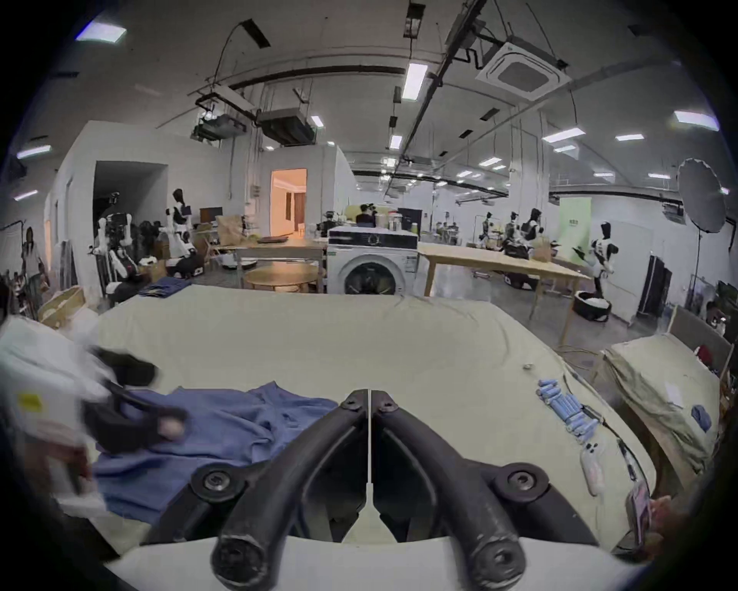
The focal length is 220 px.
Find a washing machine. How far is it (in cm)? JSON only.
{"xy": [367, 259], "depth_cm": 137.1}
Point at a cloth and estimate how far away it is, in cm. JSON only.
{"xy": [236, 428], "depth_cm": 29.3}
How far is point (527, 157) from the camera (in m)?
4.242
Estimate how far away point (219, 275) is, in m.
3.170
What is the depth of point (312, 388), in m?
0.437
